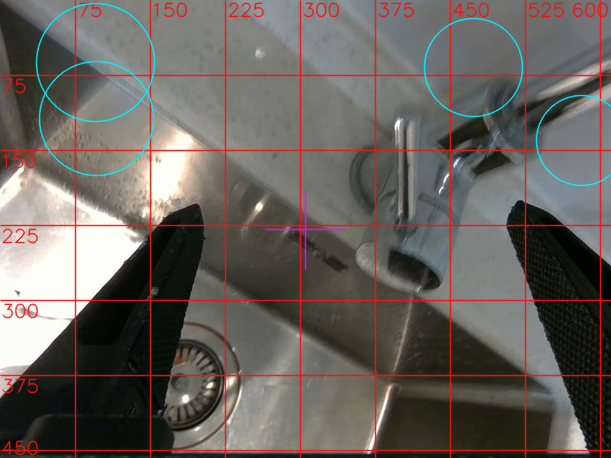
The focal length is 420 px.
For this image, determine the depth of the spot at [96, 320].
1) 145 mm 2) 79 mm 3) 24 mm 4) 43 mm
2
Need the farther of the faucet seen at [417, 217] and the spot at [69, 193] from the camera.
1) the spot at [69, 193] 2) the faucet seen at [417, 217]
1
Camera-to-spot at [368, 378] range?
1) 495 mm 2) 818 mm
1
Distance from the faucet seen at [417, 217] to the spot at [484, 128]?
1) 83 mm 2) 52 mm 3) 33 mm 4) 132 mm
2
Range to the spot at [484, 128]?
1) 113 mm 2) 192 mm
2
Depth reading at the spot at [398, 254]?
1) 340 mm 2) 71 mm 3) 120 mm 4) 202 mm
4
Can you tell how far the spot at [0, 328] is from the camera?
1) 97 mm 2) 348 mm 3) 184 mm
2
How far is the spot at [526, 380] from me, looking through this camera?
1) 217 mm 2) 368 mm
2
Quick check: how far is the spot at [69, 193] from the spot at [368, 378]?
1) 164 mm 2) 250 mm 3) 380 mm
3
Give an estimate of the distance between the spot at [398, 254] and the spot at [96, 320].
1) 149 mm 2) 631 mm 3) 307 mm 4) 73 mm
1
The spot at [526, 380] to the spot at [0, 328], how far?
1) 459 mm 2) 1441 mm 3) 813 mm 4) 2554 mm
1
